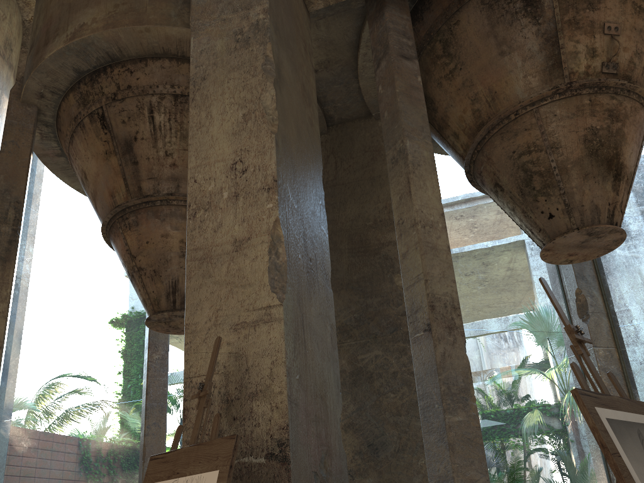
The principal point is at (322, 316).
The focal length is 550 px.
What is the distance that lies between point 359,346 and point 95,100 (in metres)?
4.29

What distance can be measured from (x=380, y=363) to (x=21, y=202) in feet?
15.1

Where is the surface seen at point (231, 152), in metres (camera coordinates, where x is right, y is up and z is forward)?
(-0.59, 1.06, 3.57)

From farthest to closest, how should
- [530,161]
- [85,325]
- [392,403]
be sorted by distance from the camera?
[85,325] → [392,403] → [530,161]

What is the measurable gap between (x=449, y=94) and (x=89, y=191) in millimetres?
4570

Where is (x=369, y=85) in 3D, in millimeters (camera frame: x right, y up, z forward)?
(604, 2929, 7027)

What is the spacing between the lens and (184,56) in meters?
6.40

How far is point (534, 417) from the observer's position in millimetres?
39548

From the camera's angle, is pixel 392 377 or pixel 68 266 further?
pixel 68 266

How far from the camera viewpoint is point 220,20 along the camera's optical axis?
4015mm

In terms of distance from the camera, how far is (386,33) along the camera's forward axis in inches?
211

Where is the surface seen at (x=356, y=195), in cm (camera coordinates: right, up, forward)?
(46, 161, 734)

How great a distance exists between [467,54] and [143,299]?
4610 mm

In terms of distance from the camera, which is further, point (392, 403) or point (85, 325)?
point (85, 325)

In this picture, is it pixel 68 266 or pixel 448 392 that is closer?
pixel 448 392

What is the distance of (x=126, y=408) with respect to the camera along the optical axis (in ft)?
119

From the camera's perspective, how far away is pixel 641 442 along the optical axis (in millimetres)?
2012

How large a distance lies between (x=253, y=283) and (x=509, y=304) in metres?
47.6

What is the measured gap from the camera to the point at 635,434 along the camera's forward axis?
201 cm

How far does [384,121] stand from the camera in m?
5.22

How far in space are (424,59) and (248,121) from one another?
3.39 metres

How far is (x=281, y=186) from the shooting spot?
11.3 feet

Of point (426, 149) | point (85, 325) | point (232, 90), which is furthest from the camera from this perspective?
point (85, 325)
